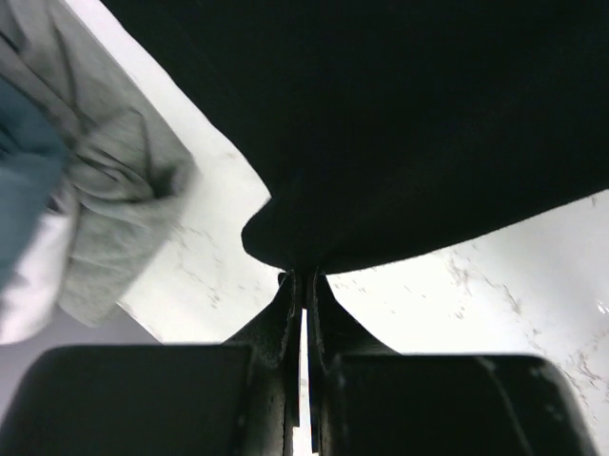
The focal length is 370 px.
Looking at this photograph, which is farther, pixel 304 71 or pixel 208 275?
pixel 208 275

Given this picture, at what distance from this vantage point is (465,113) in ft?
0.564

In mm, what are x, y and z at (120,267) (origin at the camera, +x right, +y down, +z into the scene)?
(-129, 26, 253)

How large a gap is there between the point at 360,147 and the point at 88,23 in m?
0.167

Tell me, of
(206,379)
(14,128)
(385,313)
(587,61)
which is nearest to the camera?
(206,379)

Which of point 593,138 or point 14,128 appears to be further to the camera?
point 14,128

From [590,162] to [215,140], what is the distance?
18.8 cm

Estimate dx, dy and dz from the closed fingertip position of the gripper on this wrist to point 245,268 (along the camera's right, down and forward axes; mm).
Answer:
(-44, 9, 111)

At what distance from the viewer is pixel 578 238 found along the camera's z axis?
0.180 metres

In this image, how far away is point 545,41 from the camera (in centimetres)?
15.3

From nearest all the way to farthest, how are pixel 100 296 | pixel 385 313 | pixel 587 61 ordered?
1. pixel 587 61
2. pixel 385 313
3. pixel 100 296

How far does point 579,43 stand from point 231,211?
0.634ft

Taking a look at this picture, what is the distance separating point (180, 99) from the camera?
0.692 ft

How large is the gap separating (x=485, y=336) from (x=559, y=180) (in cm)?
10.5

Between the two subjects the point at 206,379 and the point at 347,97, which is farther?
the point at 347,97

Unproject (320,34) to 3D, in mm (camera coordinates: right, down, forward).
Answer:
(5, -93, 176)

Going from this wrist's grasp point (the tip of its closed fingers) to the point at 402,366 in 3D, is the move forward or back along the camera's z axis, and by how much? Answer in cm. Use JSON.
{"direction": "back", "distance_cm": 11.7}

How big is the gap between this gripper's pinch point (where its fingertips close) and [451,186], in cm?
8.7

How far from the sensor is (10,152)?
0.172m

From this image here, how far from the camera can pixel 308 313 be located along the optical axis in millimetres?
98

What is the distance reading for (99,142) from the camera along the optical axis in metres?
0.215

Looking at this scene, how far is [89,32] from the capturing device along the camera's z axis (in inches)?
8.09

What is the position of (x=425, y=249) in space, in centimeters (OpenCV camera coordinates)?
(6.2, 1.1, 20.1)

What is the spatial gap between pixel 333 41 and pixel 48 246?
19.9cm

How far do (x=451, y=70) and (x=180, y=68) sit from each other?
0.139 meters

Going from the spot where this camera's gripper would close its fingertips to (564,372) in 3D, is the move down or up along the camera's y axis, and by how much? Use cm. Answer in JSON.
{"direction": "down", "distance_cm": 6.7}

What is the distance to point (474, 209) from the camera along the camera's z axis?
184mm
